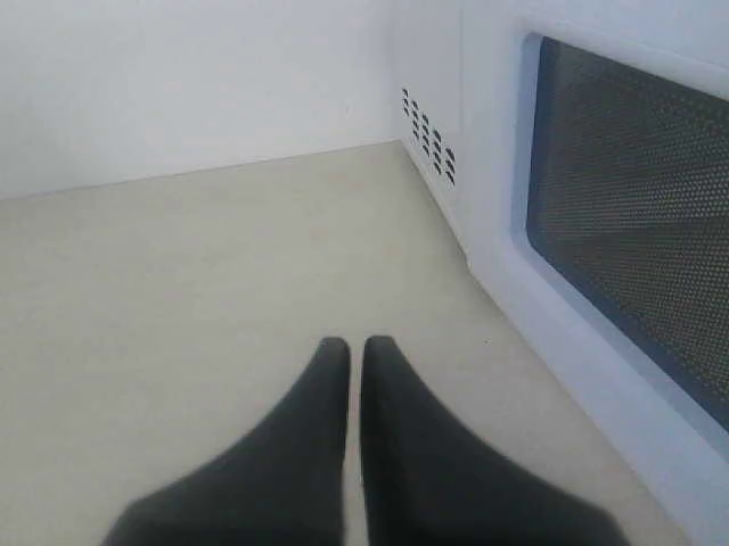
Q1. Could you check which is nearer to the camera, the white wall at (194, 80) or the spot at (83, 360)? Don't guess: give missing if it isn't shown.
A1. The spot at (83, 360)

